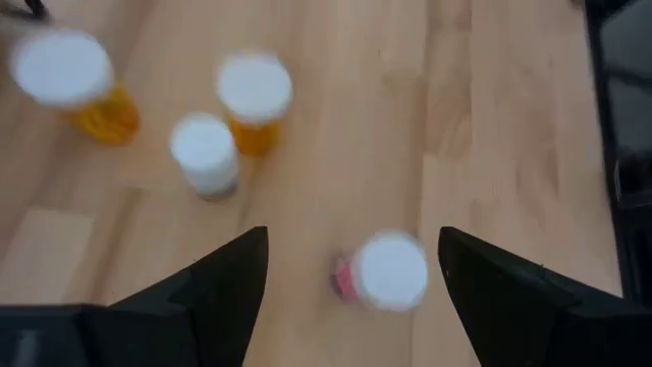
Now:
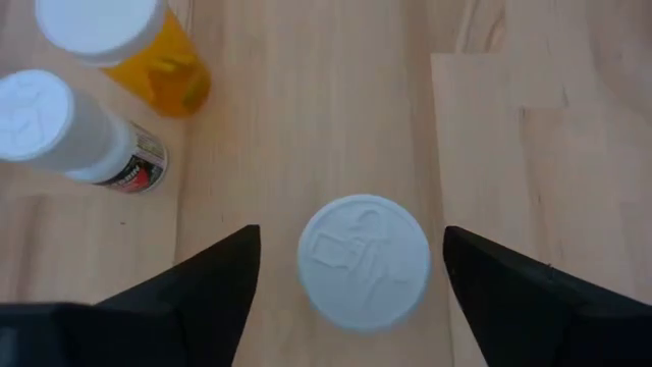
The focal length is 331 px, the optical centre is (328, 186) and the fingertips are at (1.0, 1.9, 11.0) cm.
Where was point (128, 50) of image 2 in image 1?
[262, 118]
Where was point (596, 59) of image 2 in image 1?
[517, 179]
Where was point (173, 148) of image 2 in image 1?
[245, 175]
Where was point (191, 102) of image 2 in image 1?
[263, 149]
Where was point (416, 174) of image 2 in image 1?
[403, 228]
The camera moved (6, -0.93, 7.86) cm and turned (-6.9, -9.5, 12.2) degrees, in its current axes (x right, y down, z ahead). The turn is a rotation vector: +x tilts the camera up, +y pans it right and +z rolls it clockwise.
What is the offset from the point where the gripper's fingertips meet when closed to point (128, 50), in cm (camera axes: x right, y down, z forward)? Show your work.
In image 1: (262, 118)
Lens distortion: small
With the camera's turn undone = (262, 118) rotated by (6.9, 9.5, -12.2) degrees = (299, 87)
Parallax in x = 299 − 128 = 171 px
Pixels from centre = 299 − 328 = -29 px
Depth = (focal length × move right − pixels from centre × move ahead) ÷ parallax = (331 × 6 − (-29) × 7.86) ÷ 171 = (1986 − (-227.94)) ÷ 171 = 2213.94 ÷ 171 = 12.9 cm
Right of the camera = (x − centre x) × depth ÷ focal length = (128 − 328) × 12.9 ÷ 331 = -7.8 cm
Down from the camera = (y − centre y) × depth ÷ focal length = (50 − 186) × 12.9 ÷ 331 = -5.3 cm
Offset = (right, down, depth) − fingertips = (-7.8, -5.3, 12.9) − (1.0, 1.9, 11.0) = (-8.8, -7.2, 1.9) cm
Between the fingers? no
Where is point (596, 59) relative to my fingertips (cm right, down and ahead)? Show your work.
In image 1: (517, 179)
Lens distortion: small
With the camera's turn undone = (517, 179) rotated by (6.9, 9.5, -12.2) degrees = (591, 84)
Parallax in y = 84 − 59 = 25 px
Pixels from centre = 84 − 186 = -102 px
Depth = (focal length × move down − pixels from centre × move ahead) ÷ parallax = (331 × (-0.93) − (-102) × 7.86) ÷ 25 = (-307.83 − (-801.72)) ÷ 25 = 493.89 ÷ 25 = 19.8 cm
Right of the camera ≈ 16.3 cm
Down from the camera ≈ -7.7 cm
Offset = (right, down, depth) − fingertips = (16.3, -7.7, 19.8) − (1.0, 1.9, 11.0) = (15.3, -9.6, 8.8) cm
Between the fingers? no
